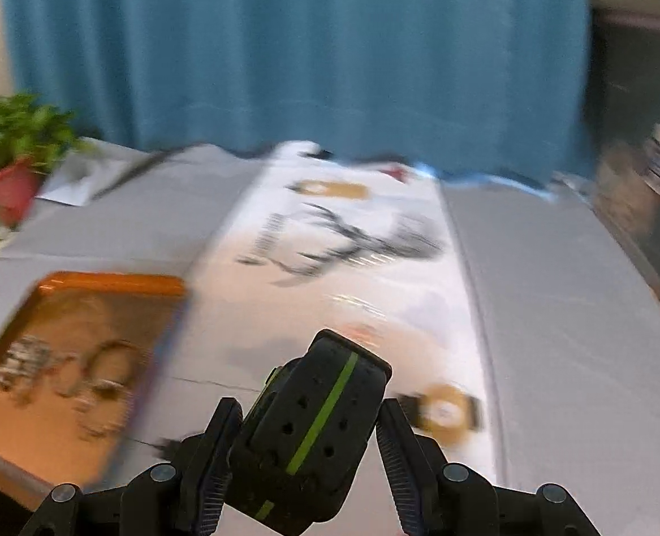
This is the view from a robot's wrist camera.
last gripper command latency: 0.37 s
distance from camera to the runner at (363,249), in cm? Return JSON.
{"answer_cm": 42.4}
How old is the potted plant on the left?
Can't tell the plant's age from a photo.
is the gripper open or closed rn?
Closed on an object
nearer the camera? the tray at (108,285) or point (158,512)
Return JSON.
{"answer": "point (158,512)"}
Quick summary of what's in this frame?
A gripper holds a black object with a green stripe over a grey-covered table with a printed white runner, an orange tray of bracelet-like items, a potted plant and a blue curtain behind.
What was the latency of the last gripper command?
The last gripper command latency was 0.37 s.
